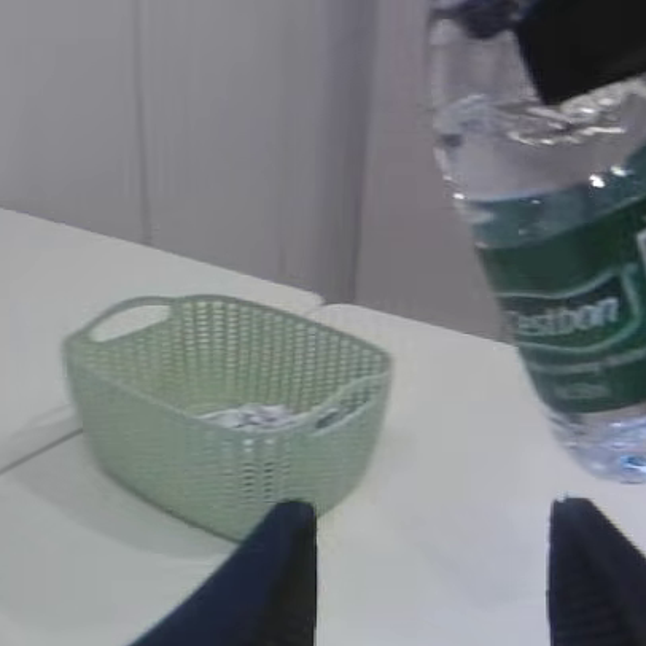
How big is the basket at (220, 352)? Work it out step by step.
Real size ≈ 20.7 cm
Edges: (65, 361), (367, 461)
Size in pixels = √((367 − 65)² + (461 − 361)²) = 318 px
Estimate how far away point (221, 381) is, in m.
0.64
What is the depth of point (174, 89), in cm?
135.1
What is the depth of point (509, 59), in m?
0.19
